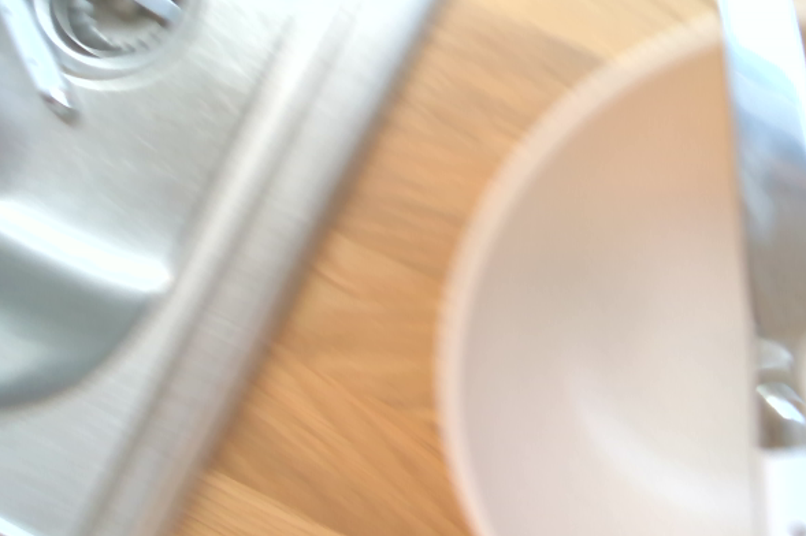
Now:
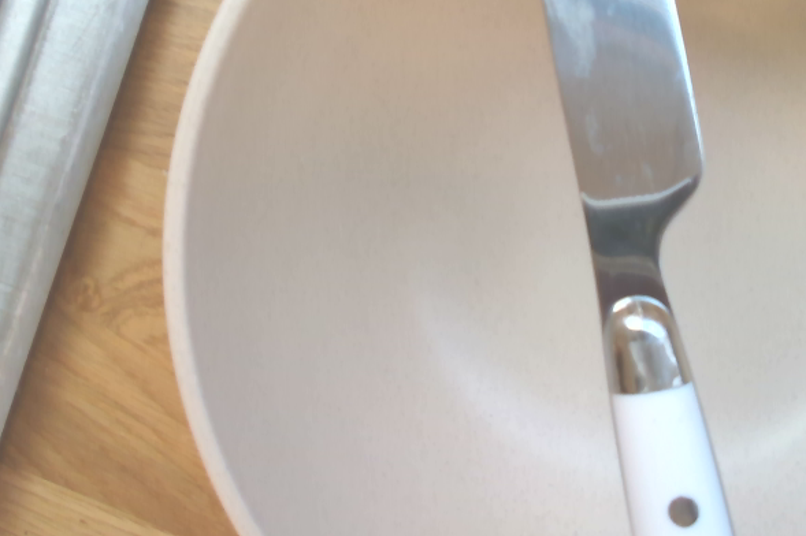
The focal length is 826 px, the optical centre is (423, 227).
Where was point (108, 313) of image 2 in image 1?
[304, 351]
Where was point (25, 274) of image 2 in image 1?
[250, 315]
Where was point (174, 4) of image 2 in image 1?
[386, 121]
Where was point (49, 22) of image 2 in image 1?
[293, 126]
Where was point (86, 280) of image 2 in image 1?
[290, 324]
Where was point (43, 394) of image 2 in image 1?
[243, 410]
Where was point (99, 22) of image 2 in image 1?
[332, 130]
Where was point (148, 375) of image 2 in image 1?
[329, 403]
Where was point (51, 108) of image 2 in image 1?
[287, 191]
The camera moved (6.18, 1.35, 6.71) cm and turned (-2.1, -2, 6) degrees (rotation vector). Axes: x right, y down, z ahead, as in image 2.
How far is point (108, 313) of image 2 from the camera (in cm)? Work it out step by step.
Same point in image 1: (304, 351)
Lens distortion: small
With the camera's turn undone = (304, 351) rotated by (2.1, 2, -6) degrees = (346, 330)
Disparity in x = 346 − 108 = 238 px
Pixels from centre = 346 − 423 = -77 px
Depth = (focal length × move right − pixels from centre × move ahead) / disparity = (826 × 6.18 − (-77) × 6.71) / 238 = (5104.68 − (-516.67)) / 238 = 5621.35 / 238 = 23.6 cm
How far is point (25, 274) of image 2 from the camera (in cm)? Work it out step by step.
Same point in image 1: (250, 315)
Lens distortion: small
With the camera's turn undone = (250, 315) rotated by (2.1, 2, -6) degrees = (289, 300)
Disparity in x = 289 − 25 = 264 px
Pixels from centre = 289 − 423 = -134 px
Depth = (focal length × move right − pixels from centre × move ahead) / disparity = (826 × 6.18 − (-134) × 6.71) / 264 = (5104.68 − (-899.14)) / 264 = 6003.82 / 264 = 22.7 cm
